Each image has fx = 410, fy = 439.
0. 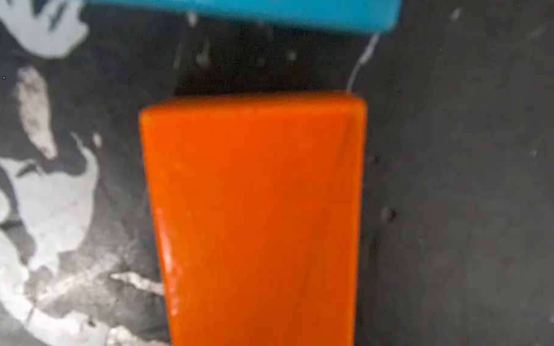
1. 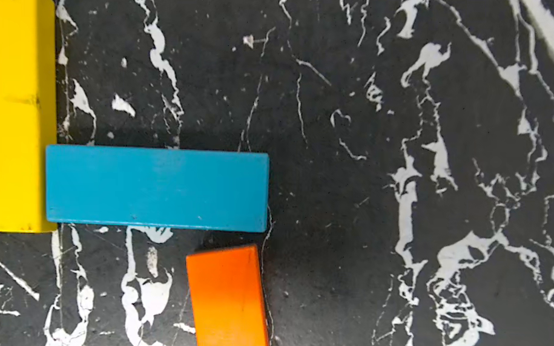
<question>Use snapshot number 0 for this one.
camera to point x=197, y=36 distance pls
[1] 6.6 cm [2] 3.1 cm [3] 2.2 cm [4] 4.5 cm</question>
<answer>[1] 6.6 cm</answer>
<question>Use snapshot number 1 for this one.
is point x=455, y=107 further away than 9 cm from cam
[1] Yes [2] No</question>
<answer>[1] Yes</answer>
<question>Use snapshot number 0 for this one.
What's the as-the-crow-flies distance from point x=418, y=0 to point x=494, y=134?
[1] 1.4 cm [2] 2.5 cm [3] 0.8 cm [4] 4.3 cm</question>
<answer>[2] 2.5 cm</answer>
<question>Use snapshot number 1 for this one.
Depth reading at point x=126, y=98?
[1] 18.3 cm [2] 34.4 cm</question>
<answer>[1] 18.3 cm</answer>
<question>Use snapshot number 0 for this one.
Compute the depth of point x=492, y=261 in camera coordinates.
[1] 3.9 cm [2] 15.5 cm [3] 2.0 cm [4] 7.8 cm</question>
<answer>[4] 7.8 cm</answer>
